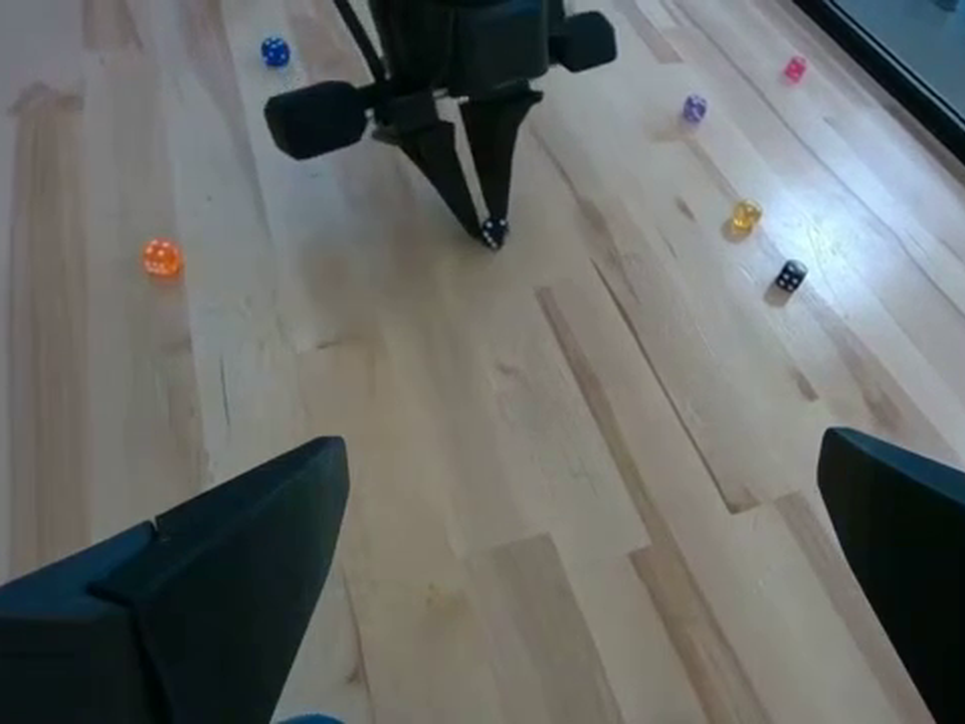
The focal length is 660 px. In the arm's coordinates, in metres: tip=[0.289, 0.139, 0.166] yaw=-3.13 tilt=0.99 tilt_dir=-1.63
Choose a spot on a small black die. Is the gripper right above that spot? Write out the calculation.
Small black die: at (793, 272)
Where the gripper would land: (514, 675)
Gap right in the image ≈ 0.167 m
Gap up in the image ≈ 0.230 m
Image right, in the arm's axes = (cos(yaw), sin(yaw)) = (cos(-3.13), sin(-3.13)) = (-1.000, -0.012)
Image up, in the arm's axes = (-sin(yaw), cos(yaw)) = (0.012, -1.000)
Move = gap right * image right + gap up * image up = 0.167 * (-1.000, -0.012) + 0.230 * (0.012, -1.000) = (-0.164, -0.232) m
Goal = tip + move = (0.289, 0.139) + (-0.164, -0.232) = (0.125, -0.093) m
Length of the move = sqrt((-0.164)^2 + (-0.232)^2) = 0.284 m
Lined up (within 0.02 m)? 0.284 >= 0.02, so no
